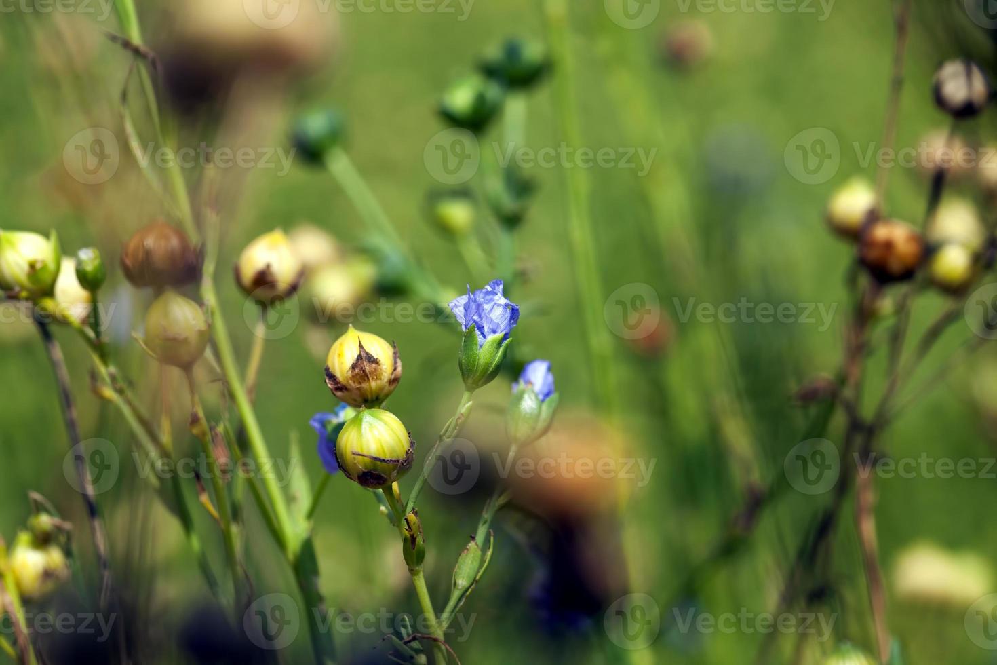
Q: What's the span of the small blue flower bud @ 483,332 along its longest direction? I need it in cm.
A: 1 cm
